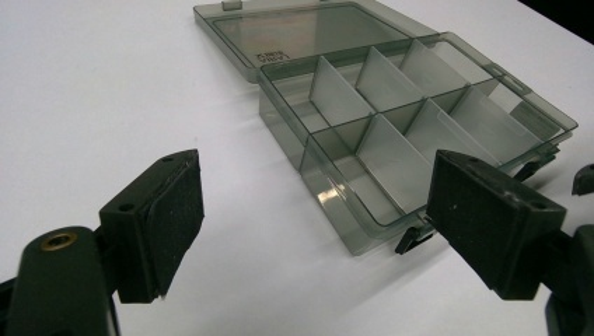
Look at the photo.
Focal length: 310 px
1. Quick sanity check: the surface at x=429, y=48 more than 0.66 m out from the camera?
No.
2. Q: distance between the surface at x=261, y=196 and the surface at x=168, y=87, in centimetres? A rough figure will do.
Best guess: 12 cm.
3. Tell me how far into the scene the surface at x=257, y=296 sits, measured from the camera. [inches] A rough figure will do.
6 in, roughly.
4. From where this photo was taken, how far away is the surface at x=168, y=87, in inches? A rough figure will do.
About 9 in from the camera.
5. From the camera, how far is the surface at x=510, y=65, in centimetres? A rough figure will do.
Somewhere near 35 cm.
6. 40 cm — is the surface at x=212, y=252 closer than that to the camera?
Yes.
